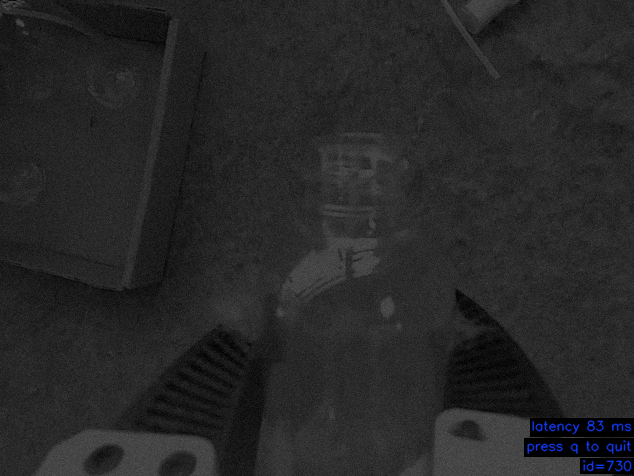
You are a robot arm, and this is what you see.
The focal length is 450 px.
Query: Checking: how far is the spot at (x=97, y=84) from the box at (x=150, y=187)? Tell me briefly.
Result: Roughly 99 mm.
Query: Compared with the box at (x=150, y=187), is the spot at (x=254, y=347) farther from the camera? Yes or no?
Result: no
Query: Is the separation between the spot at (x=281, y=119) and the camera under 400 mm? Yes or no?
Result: yes
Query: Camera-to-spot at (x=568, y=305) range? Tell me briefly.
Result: 249 mm, roughly.
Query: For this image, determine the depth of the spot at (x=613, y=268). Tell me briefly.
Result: I'd say 244 mm.
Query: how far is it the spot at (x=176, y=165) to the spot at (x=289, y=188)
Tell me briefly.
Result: My estimate is 75 mm.
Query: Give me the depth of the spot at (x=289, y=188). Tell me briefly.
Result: Roughly 282 mm from the viewpoint.
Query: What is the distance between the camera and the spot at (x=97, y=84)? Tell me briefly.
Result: I'd estimate 307 mm.
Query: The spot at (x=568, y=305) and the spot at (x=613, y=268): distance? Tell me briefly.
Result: I get 31 mm.
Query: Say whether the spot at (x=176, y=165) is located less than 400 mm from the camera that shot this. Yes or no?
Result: yes
